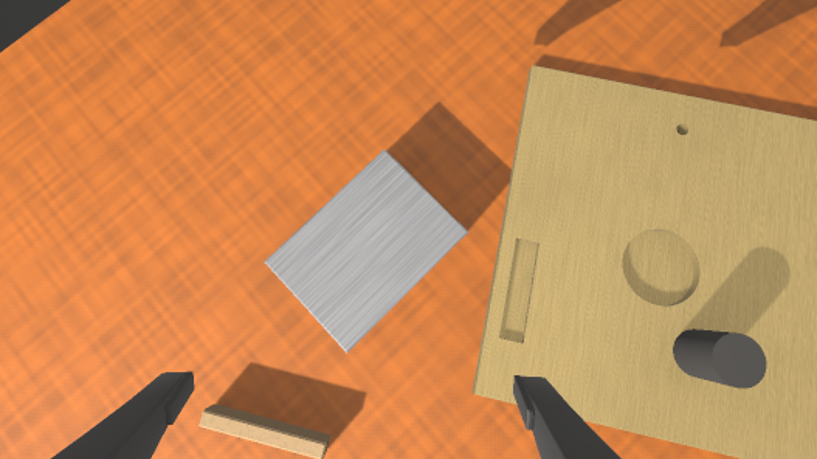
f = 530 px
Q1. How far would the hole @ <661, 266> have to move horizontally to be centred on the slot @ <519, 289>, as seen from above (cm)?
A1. approximately 7.0 centimetres

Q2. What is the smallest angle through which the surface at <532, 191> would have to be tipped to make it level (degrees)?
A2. approximately 0 deg

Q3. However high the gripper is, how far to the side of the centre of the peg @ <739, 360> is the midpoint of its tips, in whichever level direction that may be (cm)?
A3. approximately 15.3 centimetres

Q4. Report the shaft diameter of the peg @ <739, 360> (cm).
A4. approximately 2.2 centimetres

